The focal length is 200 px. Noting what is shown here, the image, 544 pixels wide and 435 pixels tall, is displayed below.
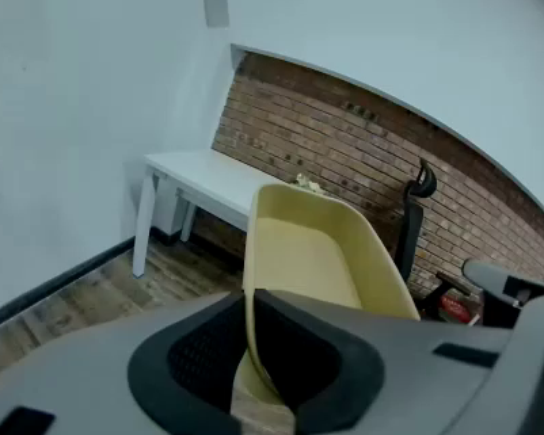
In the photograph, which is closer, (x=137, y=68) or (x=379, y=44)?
(x=137, y=68)

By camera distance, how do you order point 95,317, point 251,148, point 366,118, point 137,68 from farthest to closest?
point 251,148 > point 366,118 > point 95,317 > point 137,68

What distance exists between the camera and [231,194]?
0.759m

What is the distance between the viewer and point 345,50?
81.0 centimetres

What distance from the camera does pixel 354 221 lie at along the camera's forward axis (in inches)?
7.64

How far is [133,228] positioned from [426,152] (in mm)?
1838

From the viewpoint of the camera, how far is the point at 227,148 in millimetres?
1255

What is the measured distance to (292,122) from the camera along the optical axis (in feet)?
3.696

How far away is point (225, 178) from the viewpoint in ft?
2.933

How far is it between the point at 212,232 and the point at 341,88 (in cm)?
128.1

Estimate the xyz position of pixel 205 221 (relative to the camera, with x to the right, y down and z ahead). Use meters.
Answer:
(-0.491, 0.037, 1.470)

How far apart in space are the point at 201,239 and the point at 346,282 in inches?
58.22

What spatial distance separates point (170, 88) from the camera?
86.2 cm

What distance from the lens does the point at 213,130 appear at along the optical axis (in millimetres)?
1211

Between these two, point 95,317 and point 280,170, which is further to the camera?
point 280,170

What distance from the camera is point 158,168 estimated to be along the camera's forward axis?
2.400ft

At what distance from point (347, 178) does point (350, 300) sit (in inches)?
43.62

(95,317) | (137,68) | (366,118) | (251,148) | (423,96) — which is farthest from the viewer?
(251,148)

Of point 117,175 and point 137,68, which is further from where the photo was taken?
point 117,175

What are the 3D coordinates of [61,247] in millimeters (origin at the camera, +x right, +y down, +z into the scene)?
(-968, 176, 673)

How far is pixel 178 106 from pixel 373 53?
1.089m

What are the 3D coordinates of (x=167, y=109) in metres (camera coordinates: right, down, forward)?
(-0.562, -0.589, 0.926)

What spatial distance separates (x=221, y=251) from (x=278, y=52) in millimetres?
1362
